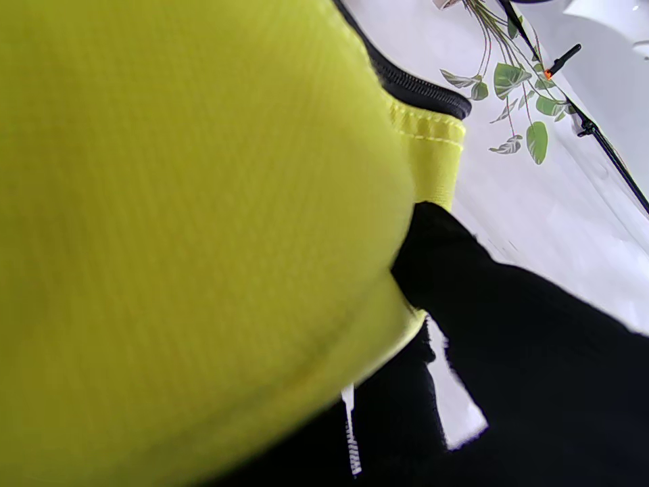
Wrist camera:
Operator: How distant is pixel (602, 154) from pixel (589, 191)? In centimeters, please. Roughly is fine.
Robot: The distance is about 13 cm.
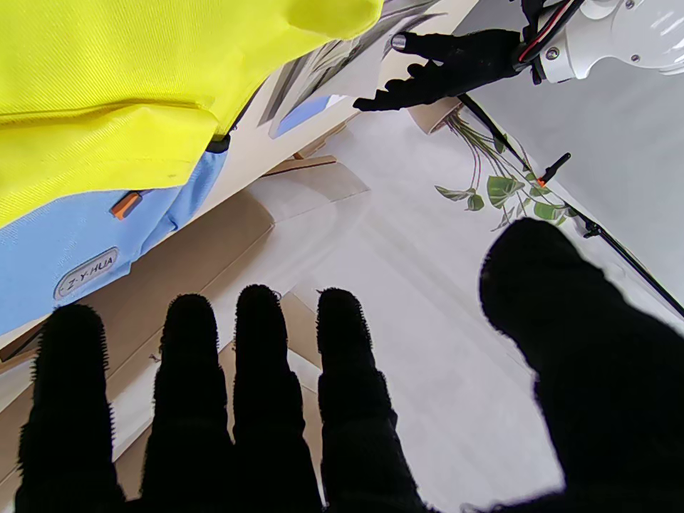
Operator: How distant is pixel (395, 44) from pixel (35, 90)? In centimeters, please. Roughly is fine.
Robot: The distance is about 43 cm.
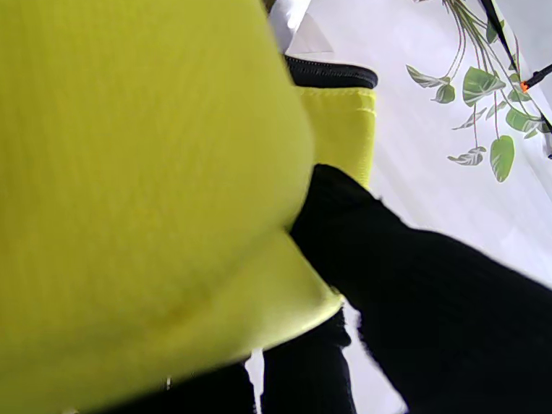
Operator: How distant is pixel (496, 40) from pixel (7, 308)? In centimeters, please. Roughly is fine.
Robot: The distance is about 109 cm.
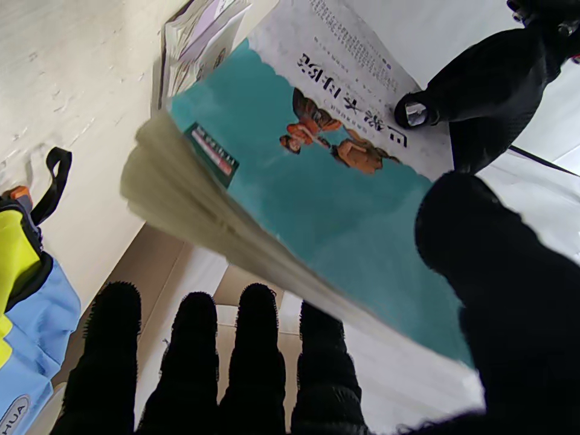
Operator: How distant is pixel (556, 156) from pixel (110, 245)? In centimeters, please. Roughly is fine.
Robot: The distance is about 127 cm.
